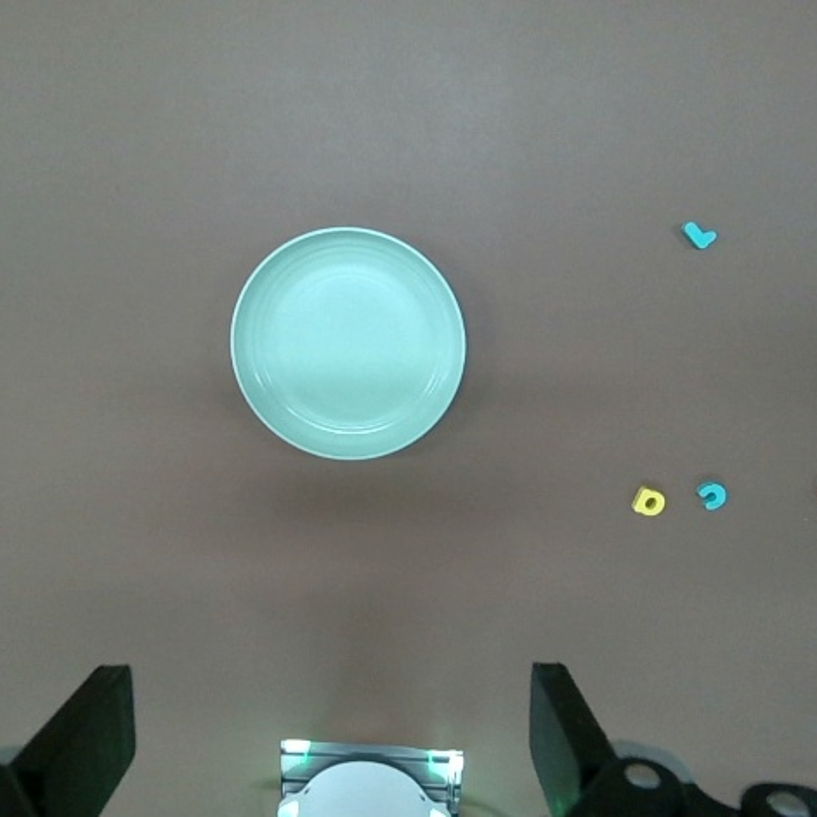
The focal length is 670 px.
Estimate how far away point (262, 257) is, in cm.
57.3
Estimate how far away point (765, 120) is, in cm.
52.7
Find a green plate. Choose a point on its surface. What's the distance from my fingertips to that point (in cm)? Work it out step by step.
Where the fingertips would meet: at (334, 678), depth ≈ 16.4 cm
Green plate: at (346, 320), depth ≈ 58.0 cm
Ahead = object depth − fingertip depth = 58.0 − 16.4 = 41.6 cm
Right of the fingertips ≈ -1.6 cm
Down from the fingertips ≈ -15.2 cm
Straight-line distance = √(ahead² + right² + down²) = √(41.6² + (-1.6)² + (-15.2)²) = 44.3 cm
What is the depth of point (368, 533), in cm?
64.2
